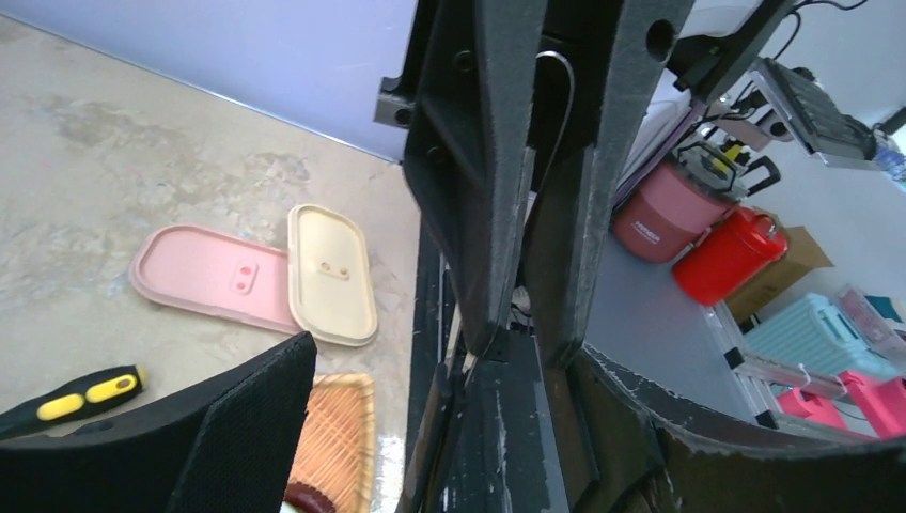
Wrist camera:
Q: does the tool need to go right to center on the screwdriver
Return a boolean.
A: False
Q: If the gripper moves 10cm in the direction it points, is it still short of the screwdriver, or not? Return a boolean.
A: False
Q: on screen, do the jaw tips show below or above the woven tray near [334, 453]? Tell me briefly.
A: The jaw tips appear above the woven tray near [334, 453] in the image.
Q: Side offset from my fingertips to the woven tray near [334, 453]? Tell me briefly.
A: Looks like 9.3cm left.
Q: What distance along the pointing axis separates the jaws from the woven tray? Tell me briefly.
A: About 4.9cm along the axis.
